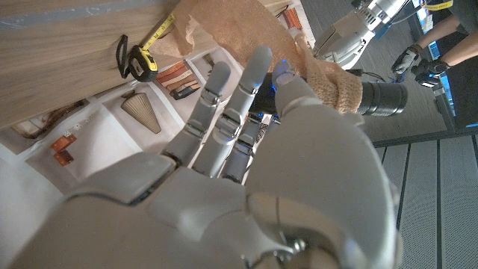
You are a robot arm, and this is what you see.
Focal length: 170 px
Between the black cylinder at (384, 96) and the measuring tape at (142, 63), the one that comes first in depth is the black cylinder.
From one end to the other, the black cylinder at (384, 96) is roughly 1.4 inches.
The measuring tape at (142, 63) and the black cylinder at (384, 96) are 17.9 inches apart.
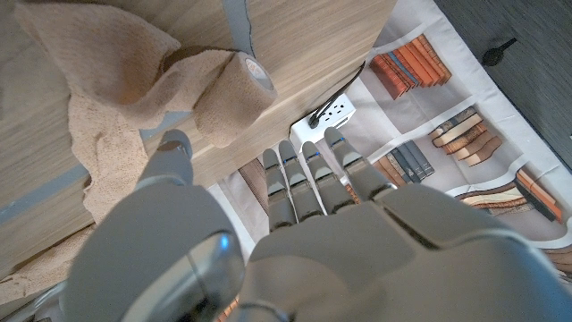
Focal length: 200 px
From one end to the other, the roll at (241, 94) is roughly 3.2 inches.
